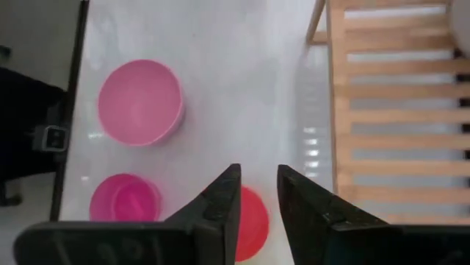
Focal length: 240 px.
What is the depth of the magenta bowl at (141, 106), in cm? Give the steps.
Real size ~ 14.8 cm
Opposite edges: (140, 59), (140, 145)
Size in the image = 145 - 59 = 86 px
Distance = focal length * real size / size in the image = 240 * 14.8 / 86 = 41.3 cm
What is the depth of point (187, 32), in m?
0.489
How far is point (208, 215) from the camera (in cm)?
6.2
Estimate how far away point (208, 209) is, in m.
0.065
